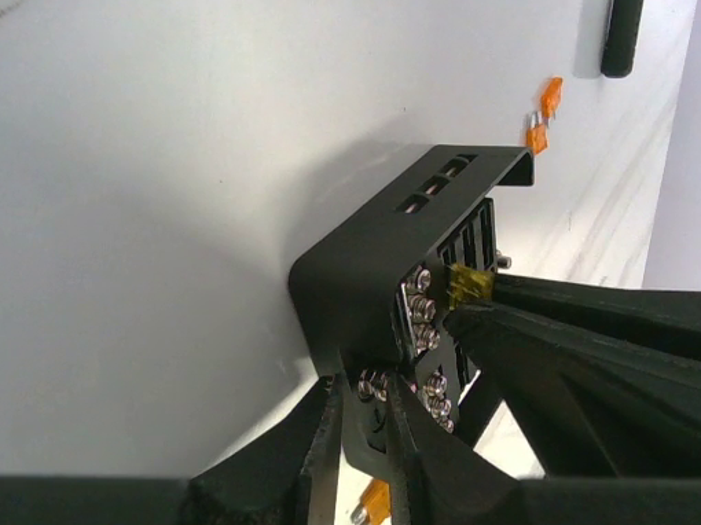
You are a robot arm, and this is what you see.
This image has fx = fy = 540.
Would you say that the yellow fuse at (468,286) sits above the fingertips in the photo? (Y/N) Y
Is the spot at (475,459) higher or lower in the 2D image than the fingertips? lower
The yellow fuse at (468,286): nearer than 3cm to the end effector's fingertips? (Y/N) N
